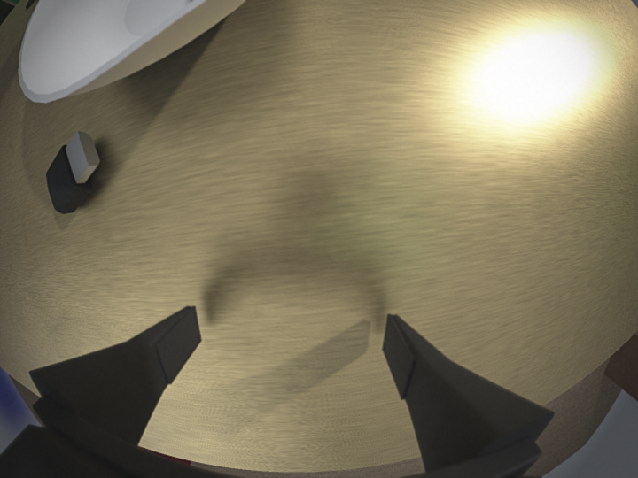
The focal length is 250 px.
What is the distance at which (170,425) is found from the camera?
0.384ft

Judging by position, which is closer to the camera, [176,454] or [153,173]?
[153,173]

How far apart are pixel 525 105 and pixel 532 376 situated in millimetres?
168

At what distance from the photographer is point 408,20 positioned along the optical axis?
7.6cm

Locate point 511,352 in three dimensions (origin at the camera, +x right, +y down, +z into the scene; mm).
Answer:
(111, 65, 107)

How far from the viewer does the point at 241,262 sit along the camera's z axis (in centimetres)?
9.5

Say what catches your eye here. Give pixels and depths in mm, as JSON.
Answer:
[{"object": "plug", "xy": [72, 173], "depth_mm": 75}]

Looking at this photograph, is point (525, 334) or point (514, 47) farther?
point (525, 334)

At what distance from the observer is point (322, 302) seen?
0.099m

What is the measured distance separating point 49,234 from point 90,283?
49 mm

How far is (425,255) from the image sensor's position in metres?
0.095

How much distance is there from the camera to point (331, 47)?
0.080 metres

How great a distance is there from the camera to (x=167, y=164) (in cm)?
8.8

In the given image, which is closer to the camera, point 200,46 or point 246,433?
point 200,46

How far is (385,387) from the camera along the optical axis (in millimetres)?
108

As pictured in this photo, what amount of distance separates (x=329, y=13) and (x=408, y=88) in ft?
0.153

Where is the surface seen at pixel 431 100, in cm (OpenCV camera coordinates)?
(4.5, -5.5, 8.3)

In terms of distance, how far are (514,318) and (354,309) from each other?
9.0 cm
